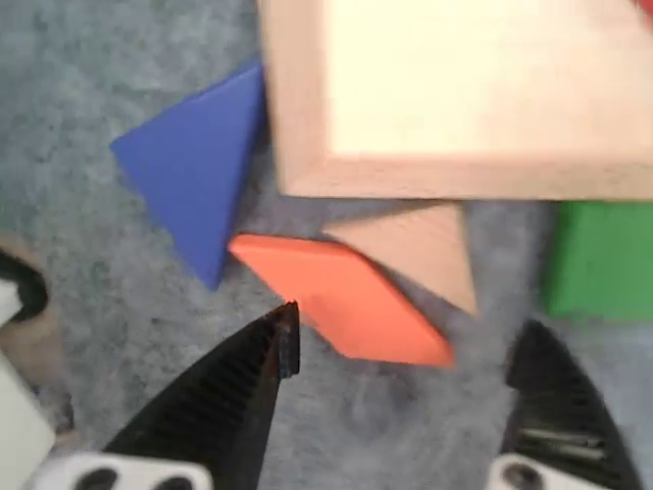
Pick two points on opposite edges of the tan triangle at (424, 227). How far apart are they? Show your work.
Actual size ≈ 2.3 cm
Endpoints: (399, 273), (439, 201)
Apparent size = sqrt((439 - 399)^2 + (273 - 201)^2) = 82 px
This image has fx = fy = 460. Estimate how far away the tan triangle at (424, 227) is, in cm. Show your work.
Depth = focal length * actual size / apparent size = 460 * 2.3 / 82 = 12.9 cm
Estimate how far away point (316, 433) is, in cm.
17.2
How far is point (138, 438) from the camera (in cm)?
7.8
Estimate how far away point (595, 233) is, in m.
0.122
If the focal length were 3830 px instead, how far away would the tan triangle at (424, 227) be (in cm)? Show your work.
Depth = focal length * actual size / apparent size = 3830 * 2.3 / 82 = 107.4 cm
